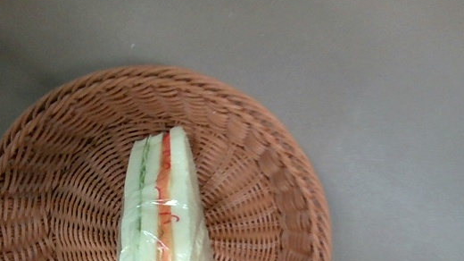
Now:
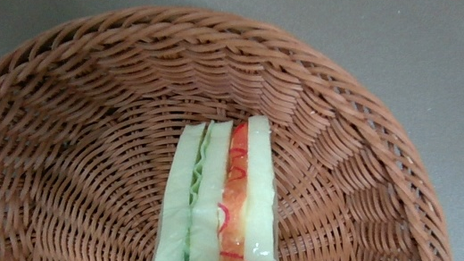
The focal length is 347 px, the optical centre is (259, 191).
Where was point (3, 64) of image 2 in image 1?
[17, 125]
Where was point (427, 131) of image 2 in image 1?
[303, 108]
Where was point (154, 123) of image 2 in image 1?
[120, 142]
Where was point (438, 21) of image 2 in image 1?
[290, 35]
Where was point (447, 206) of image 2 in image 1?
[330, 155]
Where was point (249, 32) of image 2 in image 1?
[162, 73]
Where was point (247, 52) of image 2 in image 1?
[164, 85]
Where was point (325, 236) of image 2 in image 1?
[249, 191]
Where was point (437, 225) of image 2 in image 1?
[304, 163]
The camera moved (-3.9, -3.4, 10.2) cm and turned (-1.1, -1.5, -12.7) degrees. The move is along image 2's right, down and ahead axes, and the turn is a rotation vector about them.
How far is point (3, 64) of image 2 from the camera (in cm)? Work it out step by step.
In image 1: (17, 125)
Lens distortion: small
With the camera's turn undone = (17, 125) rotated by (1.1, 1.5, 12.7) degrees = (50, 69)
Disparity in x = 50 − 3 = 47 px
Pixels from centre = 50 − 259 = -209 px
Depth = (focal length × move right − pixels from centre × move ahead) ÷ disparity = (347 × (-3.9) − (-209) × 10.2) ÷ 47 = (-1353.3 − (-2131.8)) ÷ 47 = 778.5 ÷ 47 = 16.6 cm
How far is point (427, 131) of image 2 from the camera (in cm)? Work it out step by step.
In image 1: (303, 108)
Lens distortion: small
With the camera's turn undone = (303, 108) rotated by (1.1, 1.5, 12.7) degrees = (331, 113)
Disparity in x = 331 − 427 = -96 px
Pixels from centre = 331 − 259 = 72 px
Depth = (focal length × move right − pixels from centre × move ahead) ÷ disparity = (347 × (-3.9) − 72 × 10.2) ÷ (-96) = (-1353.3 − 734.4) ÷ (-96) = -2087.7 ÷ (-96) = 21.7 cm
